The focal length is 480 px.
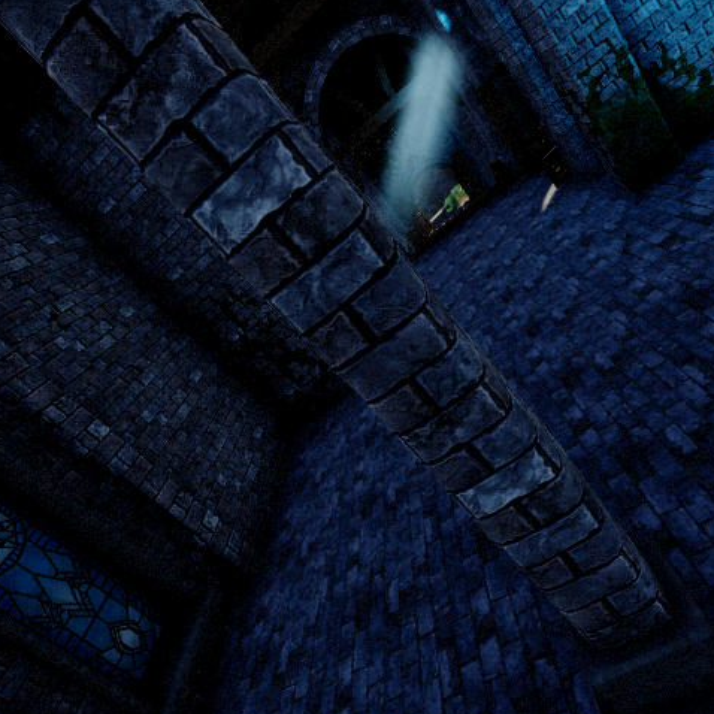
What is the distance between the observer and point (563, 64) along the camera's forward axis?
695 cm

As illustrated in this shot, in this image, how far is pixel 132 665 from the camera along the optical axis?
542 centimetres

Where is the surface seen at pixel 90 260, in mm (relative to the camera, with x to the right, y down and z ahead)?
(-4475, -1634, 8215)

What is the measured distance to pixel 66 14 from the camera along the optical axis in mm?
1479

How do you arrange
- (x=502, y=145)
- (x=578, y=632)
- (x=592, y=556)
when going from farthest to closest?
1. (x=502, y=145)
2. (x=578, y=632)
3. (x=592, y=556)

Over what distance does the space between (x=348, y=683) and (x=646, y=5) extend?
9.50 m

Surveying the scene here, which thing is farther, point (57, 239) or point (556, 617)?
point (57, 239)

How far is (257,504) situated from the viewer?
26.0ft

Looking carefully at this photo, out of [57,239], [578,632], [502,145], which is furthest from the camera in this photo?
[502,145]

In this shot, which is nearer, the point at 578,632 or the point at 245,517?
the point at 578,632

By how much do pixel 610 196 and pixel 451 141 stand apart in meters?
17.6

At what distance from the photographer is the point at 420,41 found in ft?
47.0

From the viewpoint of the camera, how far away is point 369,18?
1412 cm

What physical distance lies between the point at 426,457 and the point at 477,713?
8.16ft

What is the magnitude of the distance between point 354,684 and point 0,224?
759 cm

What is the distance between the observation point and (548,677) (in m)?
3.23

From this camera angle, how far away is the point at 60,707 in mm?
4497

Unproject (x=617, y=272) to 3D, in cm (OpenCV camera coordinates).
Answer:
(355, -115, 635)

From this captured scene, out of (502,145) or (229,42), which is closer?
(229,42)

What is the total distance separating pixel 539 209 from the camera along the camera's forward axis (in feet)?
33.6

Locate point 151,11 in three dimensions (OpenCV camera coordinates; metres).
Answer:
(-0.62, -1.06, 1.47)

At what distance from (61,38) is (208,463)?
6763mm

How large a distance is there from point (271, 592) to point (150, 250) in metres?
6.12
